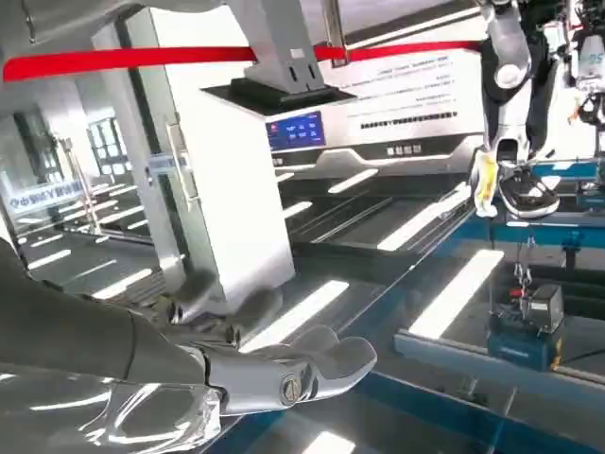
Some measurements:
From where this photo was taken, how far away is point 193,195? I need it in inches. 136.6
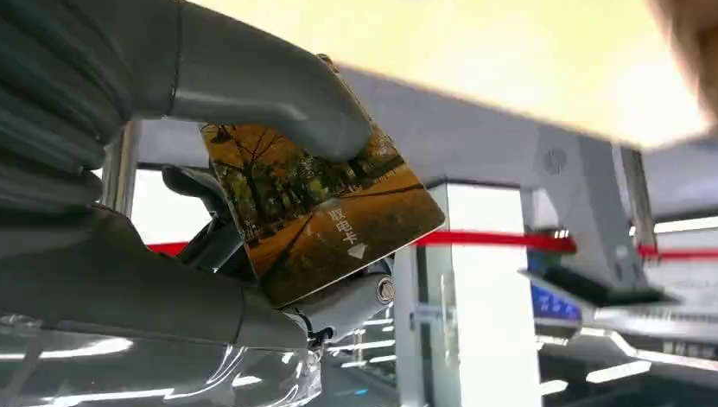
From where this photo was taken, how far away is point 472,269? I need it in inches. 136.1
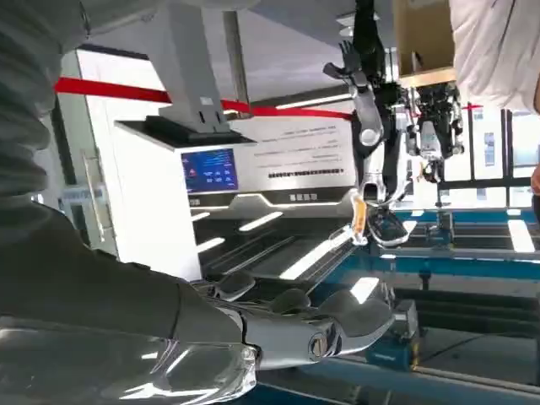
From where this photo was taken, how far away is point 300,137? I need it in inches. 320.2
